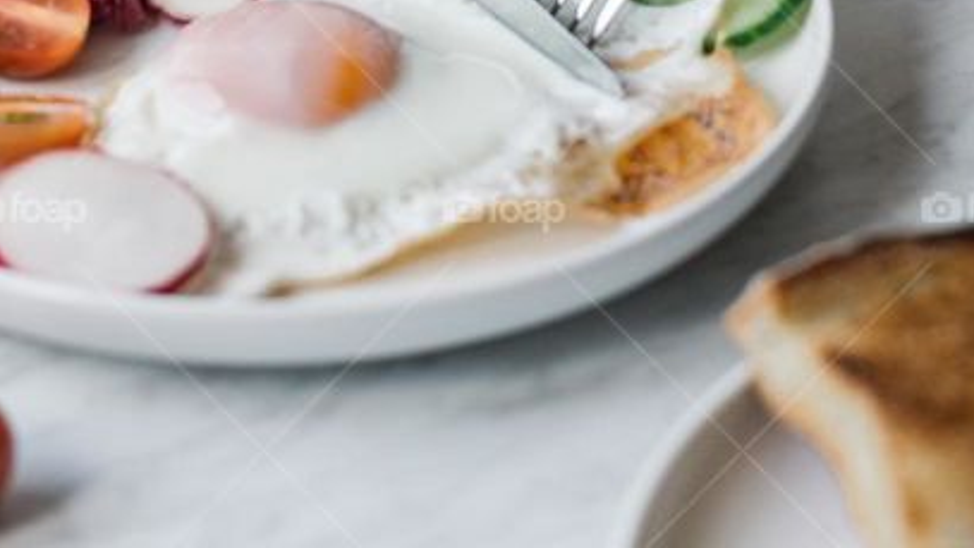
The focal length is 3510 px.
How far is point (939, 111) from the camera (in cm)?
83.2
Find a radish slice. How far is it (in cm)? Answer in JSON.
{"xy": [96, 223], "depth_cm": 73.3}
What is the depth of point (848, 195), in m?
0.801
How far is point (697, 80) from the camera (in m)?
0.804
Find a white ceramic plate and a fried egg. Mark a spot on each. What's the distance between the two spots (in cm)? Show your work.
White ceramic plate: at (297, 317), depth ≈ 71.3 cm
Fried egg: at (376, 116), depth ≈ 76.6 cm
Offset in the image plane ≈ 3.9 cm
Depth offset = 76.6 − 71.3 = 5.3 cm
Total distance = √(offset in the image plane² + depth offset²) = √(3.9² + 5.3²) = 6.6 cm
